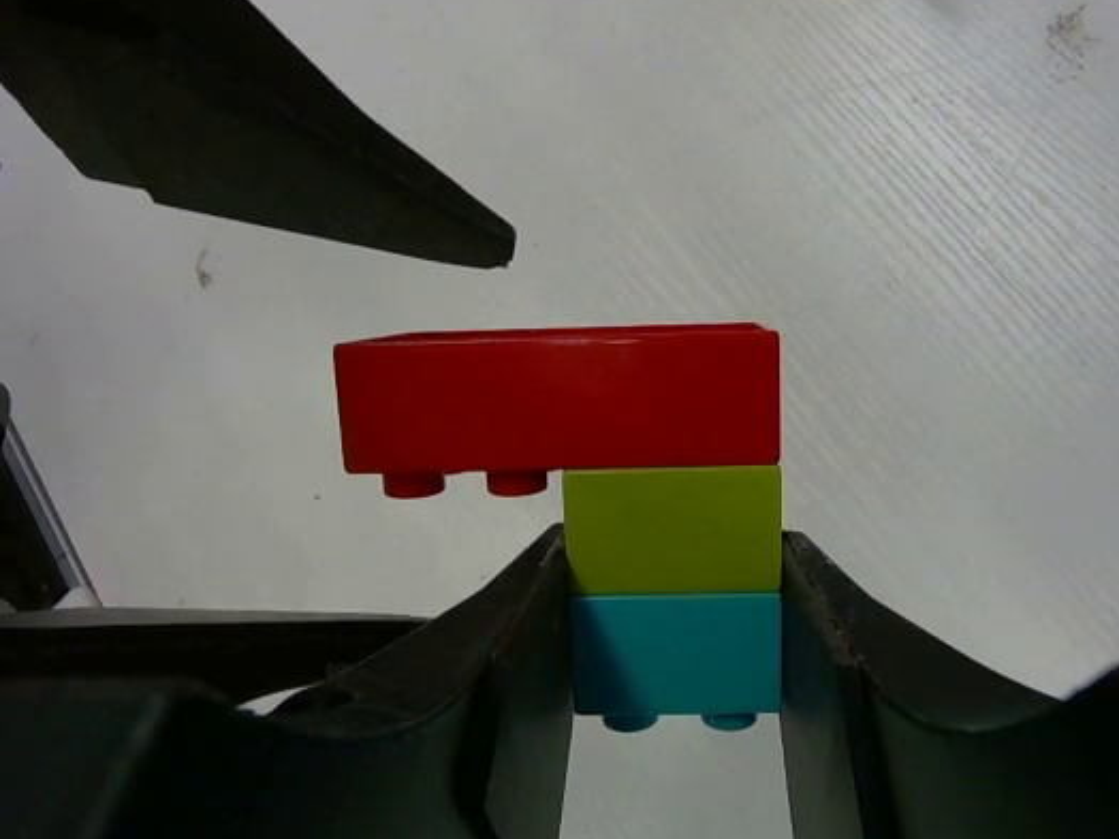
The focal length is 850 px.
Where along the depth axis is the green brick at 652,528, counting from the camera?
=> about 124 mm
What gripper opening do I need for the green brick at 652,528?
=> about 19 mm
